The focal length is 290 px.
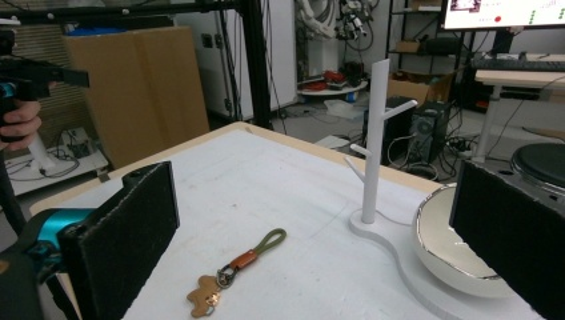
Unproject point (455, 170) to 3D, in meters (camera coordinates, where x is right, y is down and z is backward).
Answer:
(1.042, 0.064, -1.740)

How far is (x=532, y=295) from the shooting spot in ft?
0.20

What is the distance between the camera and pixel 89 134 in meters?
2.33

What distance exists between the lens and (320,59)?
3.21 metres

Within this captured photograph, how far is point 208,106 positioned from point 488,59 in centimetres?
206.9

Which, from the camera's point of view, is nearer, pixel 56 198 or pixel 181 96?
pixel 56 198

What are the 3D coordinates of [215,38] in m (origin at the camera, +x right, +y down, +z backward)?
(-0.504, -0.910, -2.164)

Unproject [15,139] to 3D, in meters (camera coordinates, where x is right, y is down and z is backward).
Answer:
(-0.370, -0.028, -0.399)

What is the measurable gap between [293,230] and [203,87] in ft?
7.66

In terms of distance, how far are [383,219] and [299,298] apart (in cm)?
19.0

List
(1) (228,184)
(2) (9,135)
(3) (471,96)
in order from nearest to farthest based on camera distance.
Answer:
1. (2) (9,135)
2. (1) (228,184)
3. (3) (471,96)

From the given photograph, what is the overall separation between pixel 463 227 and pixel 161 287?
0.41 meters

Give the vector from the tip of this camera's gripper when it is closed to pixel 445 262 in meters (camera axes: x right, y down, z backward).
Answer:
(0.167, 0.104, -0.198)

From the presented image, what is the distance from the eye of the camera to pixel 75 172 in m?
1.90

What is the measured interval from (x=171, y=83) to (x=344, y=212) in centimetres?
179.6

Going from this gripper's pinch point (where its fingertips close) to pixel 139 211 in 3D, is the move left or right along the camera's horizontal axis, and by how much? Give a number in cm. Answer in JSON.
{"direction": "left", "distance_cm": 4.4}

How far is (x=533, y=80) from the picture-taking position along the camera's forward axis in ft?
3.72

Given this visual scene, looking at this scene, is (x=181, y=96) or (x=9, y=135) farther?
(x=181, y=96)

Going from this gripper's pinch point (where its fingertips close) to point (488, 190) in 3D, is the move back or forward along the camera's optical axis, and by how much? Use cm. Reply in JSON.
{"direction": "back", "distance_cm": 4.0}

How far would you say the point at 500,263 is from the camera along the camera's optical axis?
0.230ft

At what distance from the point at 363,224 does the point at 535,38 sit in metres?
2.79

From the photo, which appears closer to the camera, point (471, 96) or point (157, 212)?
point (157, 212)

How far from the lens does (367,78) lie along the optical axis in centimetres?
335.3

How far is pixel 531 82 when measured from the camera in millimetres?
1138

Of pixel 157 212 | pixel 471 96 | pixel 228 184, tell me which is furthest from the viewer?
pixel 471 96

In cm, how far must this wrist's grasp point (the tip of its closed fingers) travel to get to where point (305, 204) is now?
42.8

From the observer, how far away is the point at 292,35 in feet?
8.50
